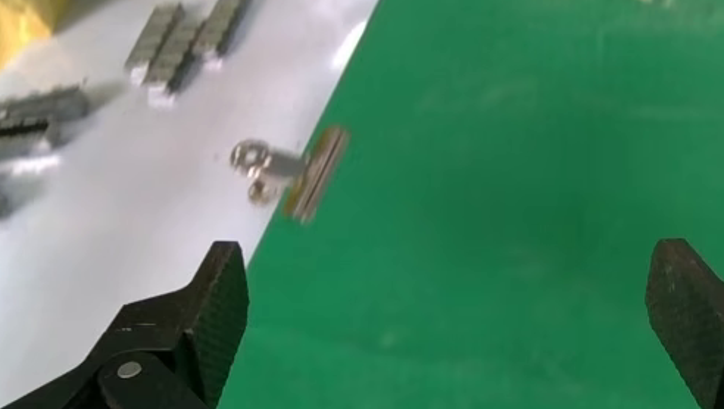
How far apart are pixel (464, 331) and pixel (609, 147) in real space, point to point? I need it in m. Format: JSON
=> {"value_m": 0.150}
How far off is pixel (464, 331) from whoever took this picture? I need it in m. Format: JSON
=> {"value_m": 0.317}
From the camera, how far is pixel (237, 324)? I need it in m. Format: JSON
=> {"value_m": 0.149}
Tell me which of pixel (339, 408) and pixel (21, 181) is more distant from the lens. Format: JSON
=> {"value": "pixel (21, 181)"}
